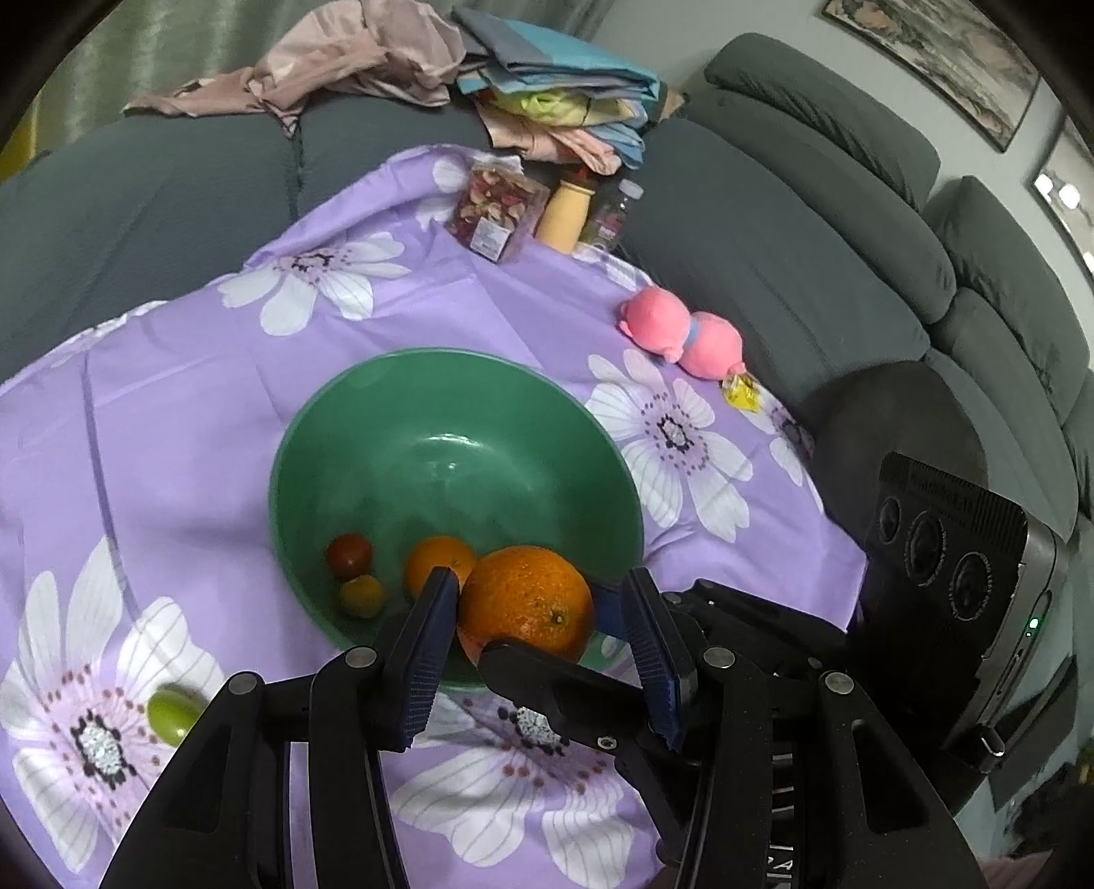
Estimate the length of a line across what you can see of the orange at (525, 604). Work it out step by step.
Physical size ≈ 3.7 cm
Edges: (459, 605), (593, 603)
Apparent size = √((593 − 459)² + (605 − 603)²) = 134 px
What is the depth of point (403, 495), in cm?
27.1
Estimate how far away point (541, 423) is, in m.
0.29
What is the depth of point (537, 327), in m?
0.45
